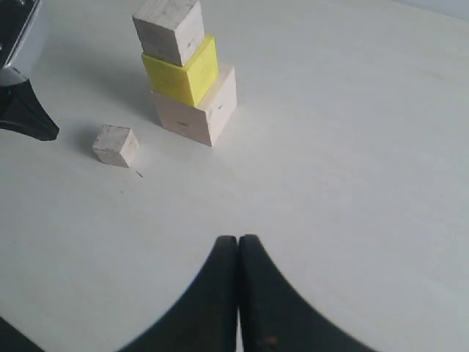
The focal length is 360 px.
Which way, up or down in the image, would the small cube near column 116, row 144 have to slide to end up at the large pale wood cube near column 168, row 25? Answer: Up
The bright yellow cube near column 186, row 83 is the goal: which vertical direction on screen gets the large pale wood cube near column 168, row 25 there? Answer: Down
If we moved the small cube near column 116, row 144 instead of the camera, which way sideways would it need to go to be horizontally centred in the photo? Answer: Right
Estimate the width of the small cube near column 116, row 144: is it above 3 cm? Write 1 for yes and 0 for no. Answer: 1
